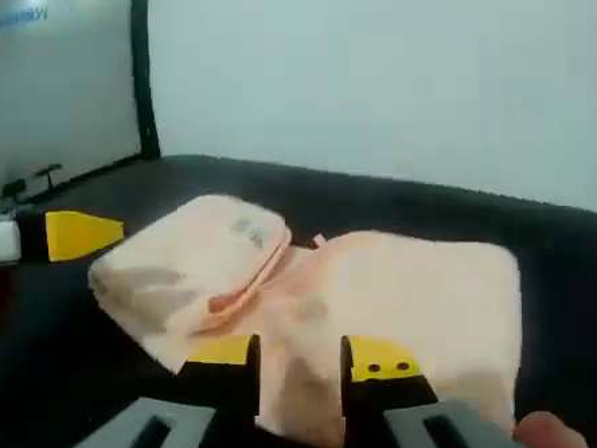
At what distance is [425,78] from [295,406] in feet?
1.450

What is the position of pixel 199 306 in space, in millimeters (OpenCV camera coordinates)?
(-76, 64, 203)

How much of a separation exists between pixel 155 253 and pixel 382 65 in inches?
16.45

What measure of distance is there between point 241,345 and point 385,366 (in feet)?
0.172

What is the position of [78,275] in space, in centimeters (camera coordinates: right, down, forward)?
(-25.4, 6.4, 25.4)

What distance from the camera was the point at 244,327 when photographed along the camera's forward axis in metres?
0.194

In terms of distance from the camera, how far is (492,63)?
0.289m

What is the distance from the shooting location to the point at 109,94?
671 millimetres

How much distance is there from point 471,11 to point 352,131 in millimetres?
296

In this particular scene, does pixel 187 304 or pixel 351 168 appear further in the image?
pixel 351 168

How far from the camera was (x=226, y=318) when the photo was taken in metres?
0.201

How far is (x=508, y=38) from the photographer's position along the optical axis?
252 mm

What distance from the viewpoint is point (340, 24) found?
1.281ft

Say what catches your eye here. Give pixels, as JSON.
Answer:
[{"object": "small white label", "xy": [320, 241]}, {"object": "peach towel", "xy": [401, 287]}]

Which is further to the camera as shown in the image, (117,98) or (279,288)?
(117,98)

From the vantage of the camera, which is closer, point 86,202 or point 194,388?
point 194,388

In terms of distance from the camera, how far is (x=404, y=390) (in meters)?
0.068

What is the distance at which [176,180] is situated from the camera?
54.9cm
